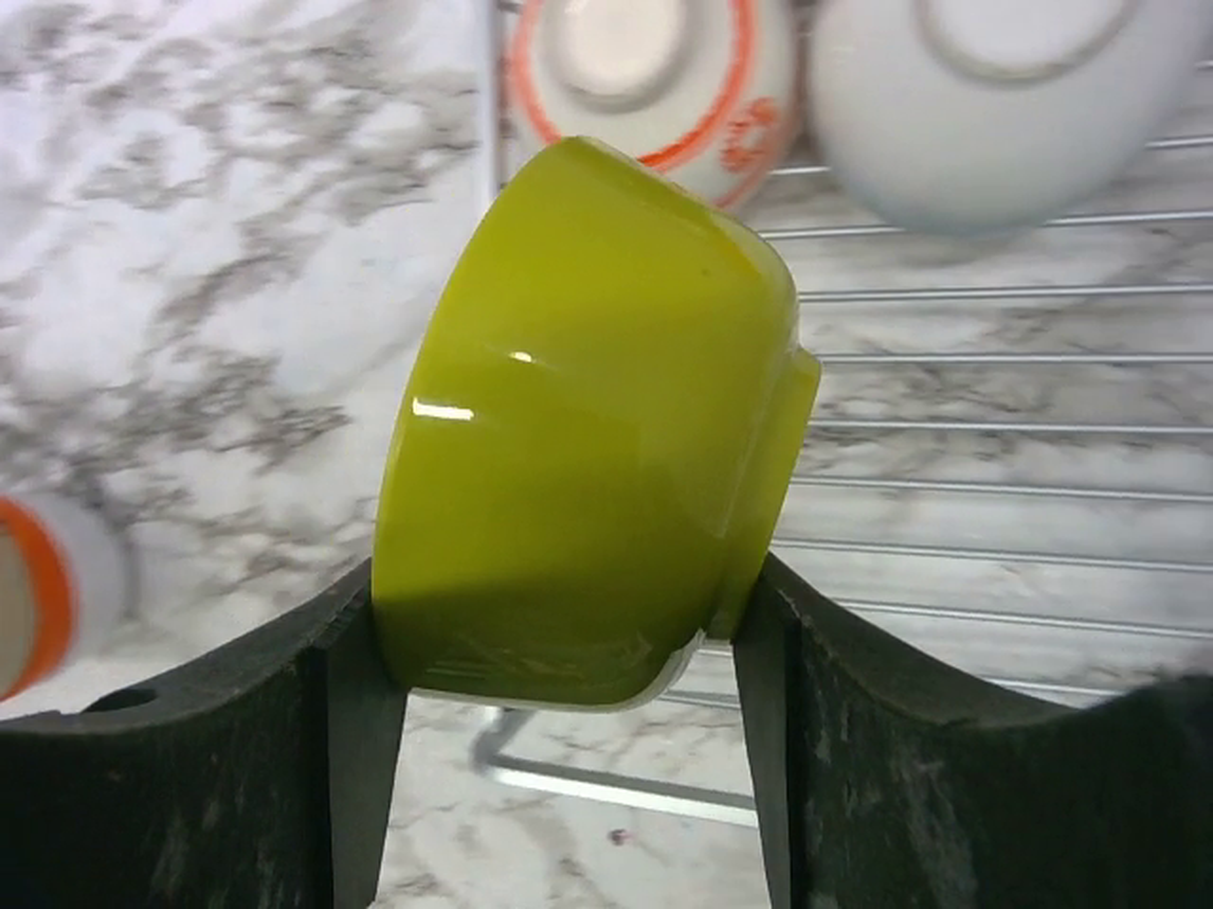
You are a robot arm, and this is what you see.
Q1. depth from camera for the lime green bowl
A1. ~9.8 centimeters.

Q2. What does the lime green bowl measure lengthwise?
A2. ~8.2 centimeters.

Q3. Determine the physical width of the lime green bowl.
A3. ~5.8 centimeters.

